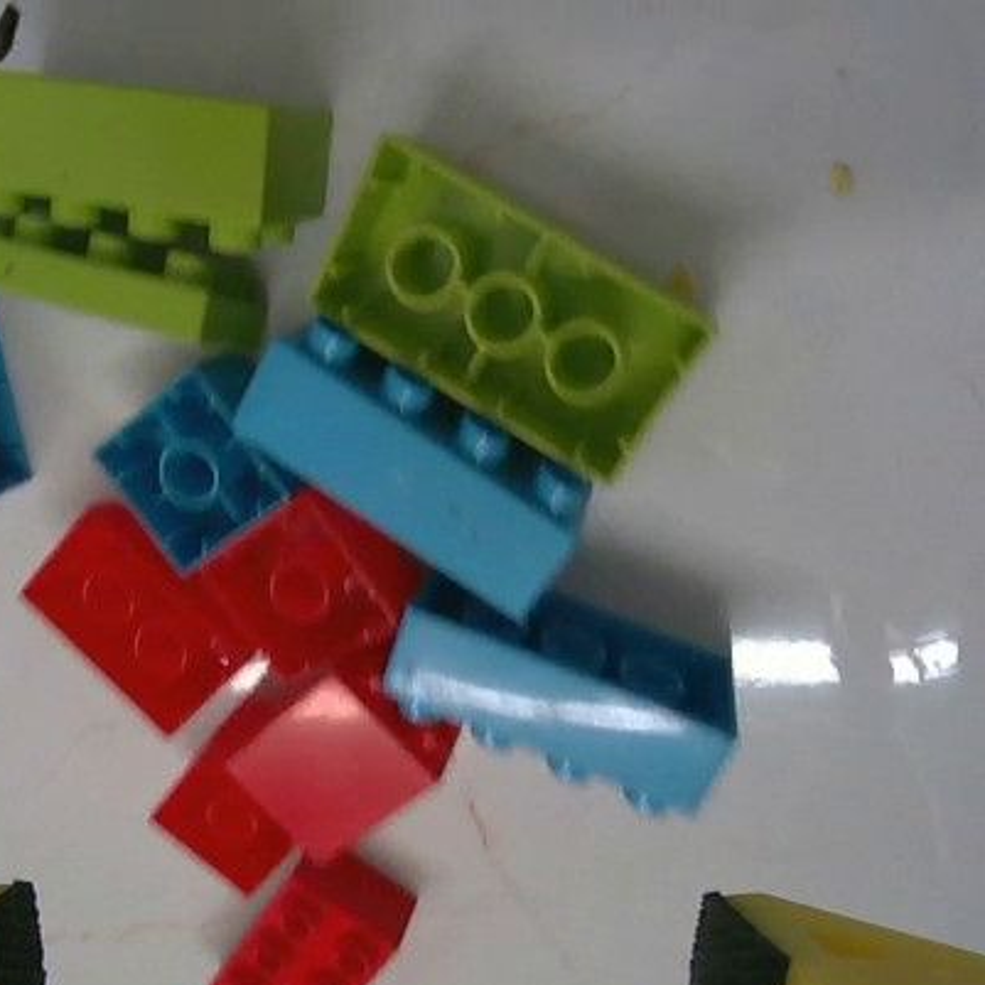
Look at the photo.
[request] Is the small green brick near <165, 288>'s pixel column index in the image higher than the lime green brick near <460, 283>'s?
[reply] No.
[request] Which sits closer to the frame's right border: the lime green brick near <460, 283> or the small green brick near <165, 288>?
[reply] The lime green brick.
